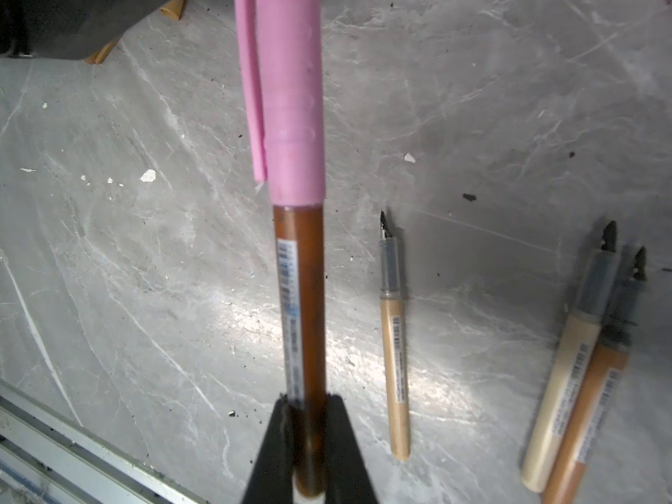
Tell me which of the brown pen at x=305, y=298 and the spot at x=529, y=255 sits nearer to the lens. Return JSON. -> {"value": "brown pen at x=305, y=298"}
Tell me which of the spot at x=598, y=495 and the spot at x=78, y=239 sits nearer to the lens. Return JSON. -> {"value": "spot at x=598, y=495"}
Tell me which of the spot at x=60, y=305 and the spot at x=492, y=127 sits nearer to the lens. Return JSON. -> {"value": "spot at x=492, y=127"}
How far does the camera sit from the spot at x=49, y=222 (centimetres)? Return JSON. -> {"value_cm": 24}
